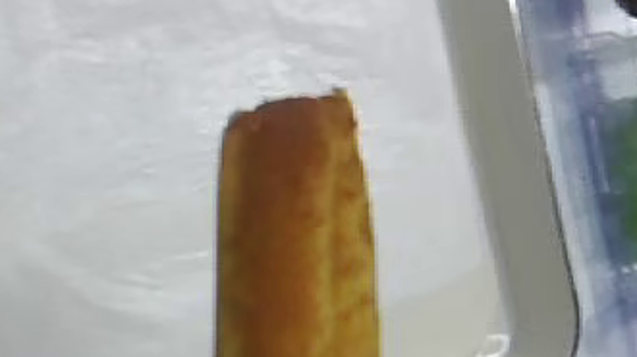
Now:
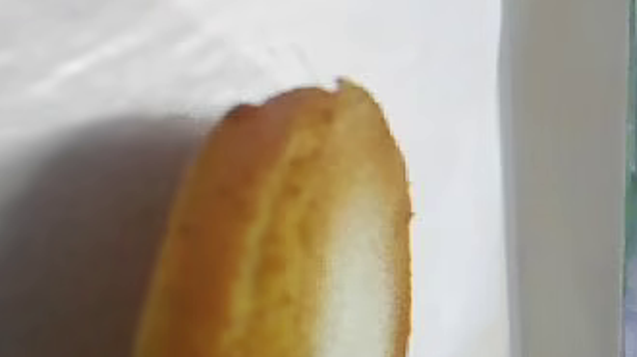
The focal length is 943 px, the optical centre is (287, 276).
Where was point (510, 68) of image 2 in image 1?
[469, 101]
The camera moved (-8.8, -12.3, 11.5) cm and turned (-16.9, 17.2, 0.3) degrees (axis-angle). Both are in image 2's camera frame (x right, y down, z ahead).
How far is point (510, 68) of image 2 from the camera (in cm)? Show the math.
Same point in image 1: (469, 101)
Lens distortion: small
Corrected for the turn = (469, 101) rotated by (16.9, -17.2, -0.3) degrees = (183, -211)
Disparity in x = 183 − 510 = -327 px
Pixels from centre = 183 − 287 = -104 px
Depth = (focal length × move right − pixels from centre × move ahead) ÷ disparity = (943 × (-8.8) − (-104) × 11.5) ÷ (-327) = (-8298.4 − (-1196)) ÷ (-327) = -7102.4 ÷ (-327) = 21.7 cm
